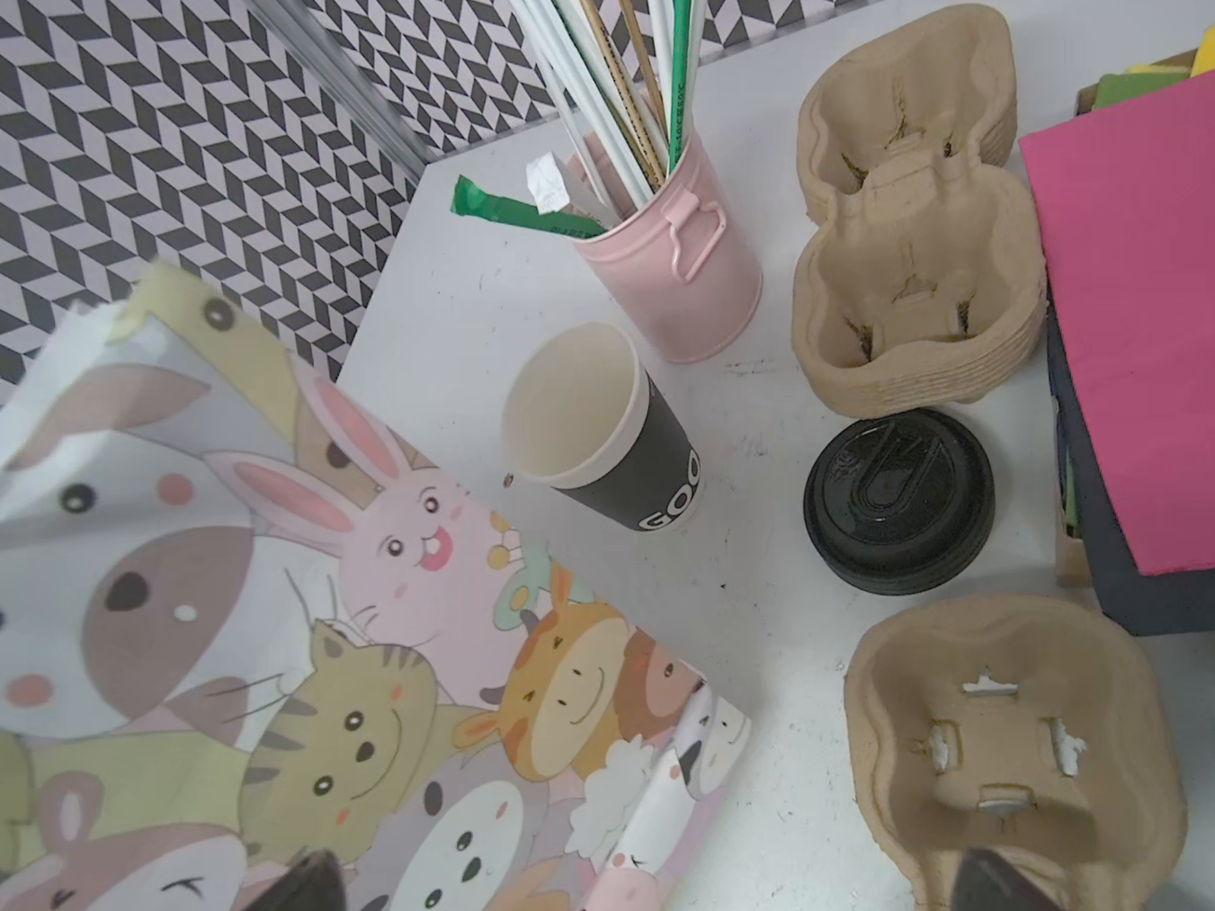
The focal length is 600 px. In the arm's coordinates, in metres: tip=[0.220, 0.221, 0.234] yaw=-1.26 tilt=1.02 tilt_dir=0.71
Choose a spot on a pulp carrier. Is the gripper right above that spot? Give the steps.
Pulp carrier: at (1111, 702)
Where the gripper would land: (886, 862)
Error right in the picture ≈ 0.091 m
Error up in the picture ≈ 0.049 m
Picture right, in the arm's axes = (cos(yaw), sin(yaw)) = (cos(-1.26), sin(-1.26)) = (0.306, -0.952)
Picture up, in the arm's axes = (-sin(yaw), cos(yaw)) = (0.952, 0.306)
Move = error right · picture right + error up · picture up = 0.091 · (0.306, -0.952) + 0.049 · (0.952, 0.306) = (0.074, -0.072) m
Goal = tip + move = (0.220, 0.221) + (0.074, -0.072) = (0.294, 0.149) m
Distance to move = √(0.074² + (-0.072)²) = 0.103 m
Lined up (within 0.02 m)? 0.103 ≥ 0.02, so no
